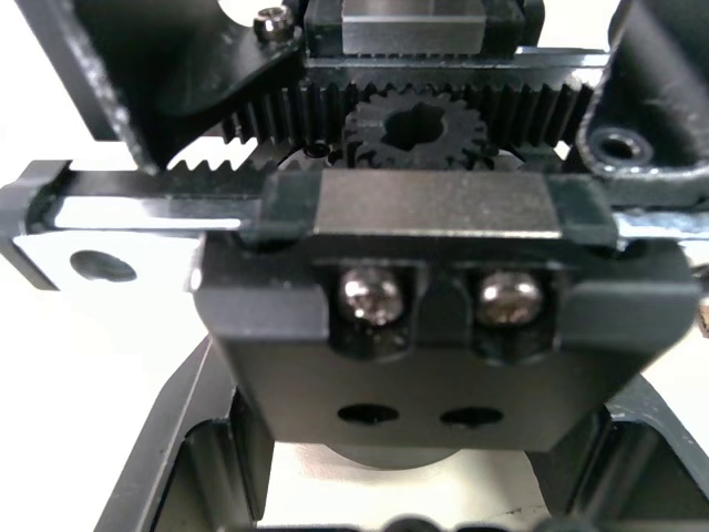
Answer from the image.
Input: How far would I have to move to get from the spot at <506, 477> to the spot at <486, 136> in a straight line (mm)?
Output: 63 mm.
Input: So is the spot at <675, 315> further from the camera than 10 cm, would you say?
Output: No.
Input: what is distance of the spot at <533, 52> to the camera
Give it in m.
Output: 0.068 m.
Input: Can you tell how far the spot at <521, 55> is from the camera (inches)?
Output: 2.7 in.
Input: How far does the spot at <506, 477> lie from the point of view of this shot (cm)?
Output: 8.2 cm.
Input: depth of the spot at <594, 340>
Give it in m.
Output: 0.047 m.
